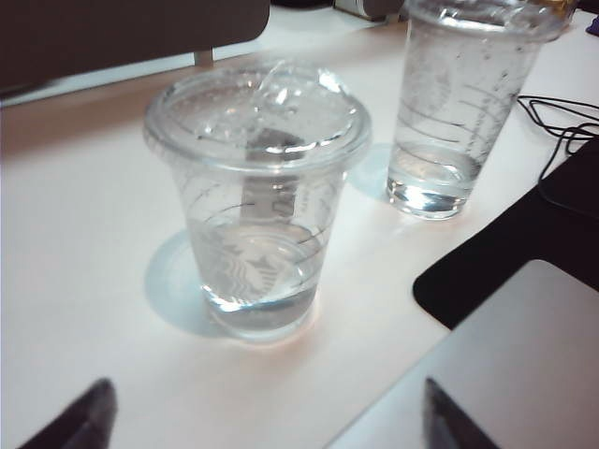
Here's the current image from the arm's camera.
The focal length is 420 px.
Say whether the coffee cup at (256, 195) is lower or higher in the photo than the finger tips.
higher
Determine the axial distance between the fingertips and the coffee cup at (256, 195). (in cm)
8.8
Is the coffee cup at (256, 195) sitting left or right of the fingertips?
left
